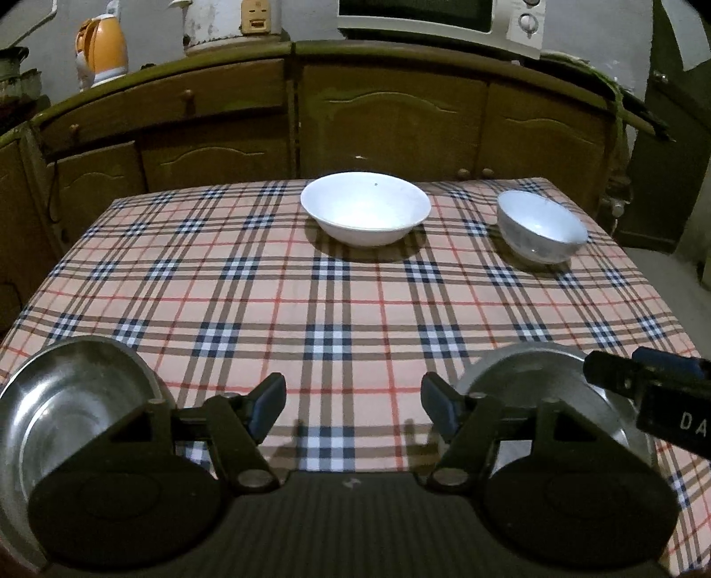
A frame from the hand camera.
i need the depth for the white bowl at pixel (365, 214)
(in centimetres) 42.2 cm.
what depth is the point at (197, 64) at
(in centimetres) 47.9 cm.
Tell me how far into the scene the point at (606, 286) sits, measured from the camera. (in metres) 0.355 m.
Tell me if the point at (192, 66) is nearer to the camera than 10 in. Nope.
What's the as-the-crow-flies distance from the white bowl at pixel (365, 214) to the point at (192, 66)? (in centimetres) 49.6 cm.
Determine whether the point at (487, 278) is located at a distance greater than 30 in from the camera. Nope.
